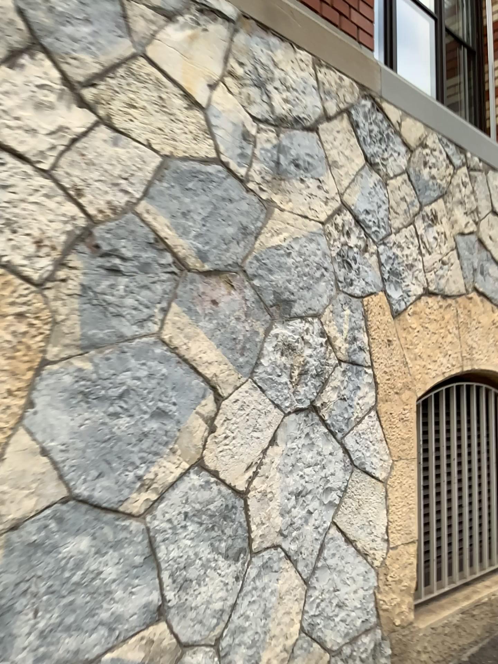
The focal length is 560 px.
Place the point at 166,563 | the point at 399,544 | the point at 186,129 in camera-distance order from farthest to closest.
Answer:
the point at 399,544, the point at 186,129, the point at 166,563

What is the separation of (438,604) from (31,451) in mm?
2128

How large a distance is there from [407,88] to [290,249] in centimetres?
129

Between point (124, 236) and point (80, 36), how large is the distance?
540 mm

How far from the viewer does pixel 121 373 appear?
1521 mm

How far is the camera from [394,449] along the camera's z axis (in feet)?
7.89

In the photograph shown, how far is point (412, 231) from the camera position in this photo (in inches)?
103

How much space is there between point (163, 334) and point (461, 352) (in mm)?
1766

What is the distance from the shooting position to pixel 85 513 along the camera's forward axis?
56.0 inches

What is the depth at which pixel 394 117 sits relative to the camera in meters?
2.56

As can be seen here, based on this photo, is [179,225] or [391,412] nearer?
[179,225]

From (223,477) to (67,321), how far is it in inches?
27.4

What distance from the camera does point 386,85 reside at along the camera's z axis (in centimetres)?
258

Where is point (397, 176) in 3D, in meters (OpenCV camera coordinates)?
(0.68, -0.68, 2.55)

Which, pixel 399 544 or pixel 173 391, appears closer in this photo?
pixel 173 391

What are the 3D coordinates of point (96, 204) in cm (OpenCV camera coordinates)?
(-41, -32, 150)

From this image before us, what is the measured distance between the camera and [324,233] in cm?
216

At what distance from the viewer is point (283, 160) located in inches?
80.1

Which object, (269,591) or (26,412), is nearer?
(26,412)

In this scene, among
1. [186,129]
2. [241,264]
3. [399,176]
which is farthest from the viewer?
[399,176]

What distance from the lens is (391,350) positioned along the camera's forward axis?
8.00 feet

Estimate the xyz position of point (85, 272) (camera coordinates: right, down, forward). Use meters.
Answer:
(-0.43, -0.14, 1.47)

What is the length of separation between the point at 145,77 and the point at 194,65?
21 centimetres
